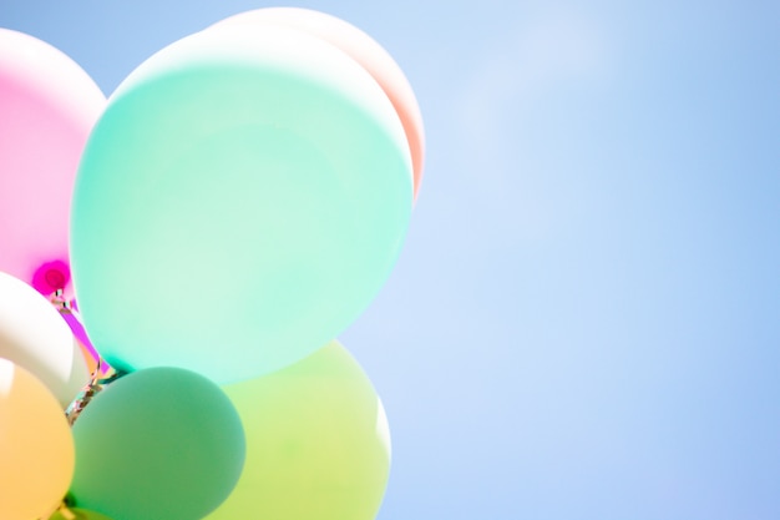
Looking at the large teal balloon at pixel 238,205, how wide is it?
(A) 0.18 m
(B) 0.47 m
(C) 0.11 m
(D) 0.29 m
D
